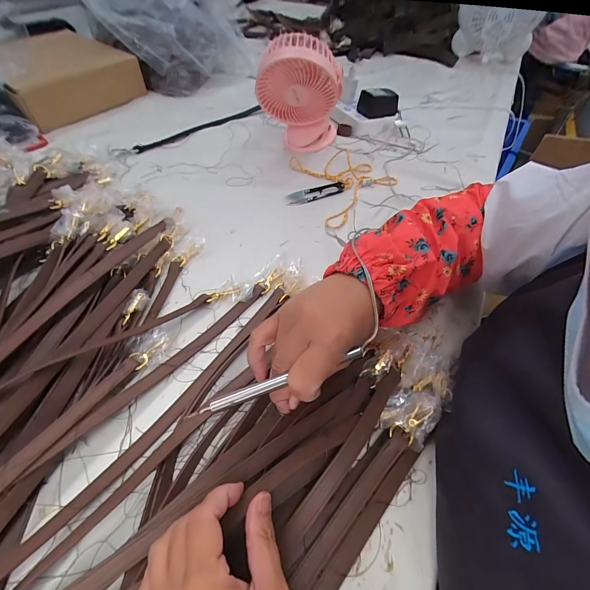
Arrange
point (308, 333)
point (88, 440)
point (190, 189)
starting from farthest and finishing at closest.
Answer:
1. point (190, 189)
2. point (88, 440)
3. point (308, 333)

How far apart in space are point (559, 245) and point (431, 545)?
262 millimetres

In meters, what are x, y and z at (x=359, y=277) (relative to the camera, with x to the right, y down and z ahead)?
(0.057, -0.015, 0.274)

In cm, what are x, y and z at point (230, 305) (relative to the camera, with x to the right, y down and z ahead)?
(-8.1, 1.3, 38.8)

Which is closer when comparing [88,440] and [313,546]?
[313,546]

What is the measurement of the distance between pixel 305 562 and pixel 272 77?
601 mm

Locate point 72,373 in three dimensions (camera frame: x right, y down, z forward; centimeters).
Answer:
(-23.2, 8.2, 32.2)

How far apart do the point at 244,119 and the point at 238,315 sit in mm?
488

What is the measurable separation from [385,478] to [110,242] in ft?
1.311

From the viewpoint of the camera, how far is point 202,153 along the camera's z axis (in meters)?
0.597

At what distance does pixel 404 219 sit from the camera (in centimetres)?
31.0

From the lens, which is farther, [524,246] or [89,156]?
[89,156]

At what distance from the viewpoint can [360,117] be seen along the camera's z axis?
640 millimetres

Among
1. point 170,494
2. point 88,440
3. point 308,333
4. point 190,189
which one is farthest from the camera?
point 190,189

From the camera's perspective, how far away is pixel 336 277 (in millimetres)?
286

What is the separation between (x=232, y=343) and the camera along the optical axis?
0.359 metres

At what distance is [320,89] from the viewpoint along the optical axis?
517 mm

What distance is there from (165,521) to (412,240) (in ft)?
1.022

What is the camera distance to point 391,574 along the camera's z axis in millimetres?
237

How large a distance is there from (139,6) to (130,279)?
61.2 cm

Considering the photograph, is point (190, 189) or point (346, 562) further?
point (190, 189)

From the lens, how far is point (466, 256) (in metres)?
0.321

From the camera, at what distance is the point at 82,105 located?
0.851m
